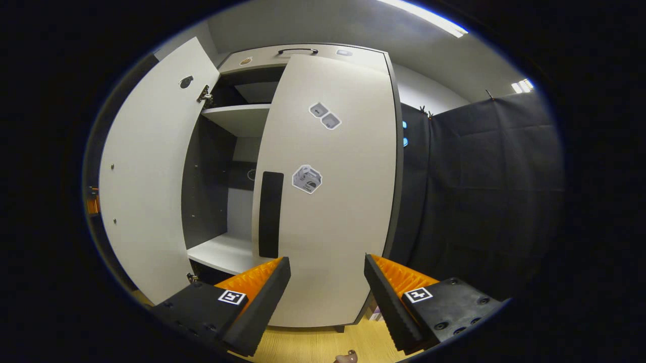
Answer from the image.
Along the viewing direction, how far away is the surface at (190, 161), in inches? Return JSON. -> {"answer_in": 12.5}
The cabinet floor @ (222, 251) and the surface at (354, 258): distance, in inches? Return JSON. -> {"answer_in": 15.3}
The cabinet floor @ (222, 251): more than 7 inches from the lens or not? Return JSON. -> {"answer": true}
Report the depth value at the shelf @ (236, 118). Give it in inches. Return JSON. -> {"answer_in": 14.8}
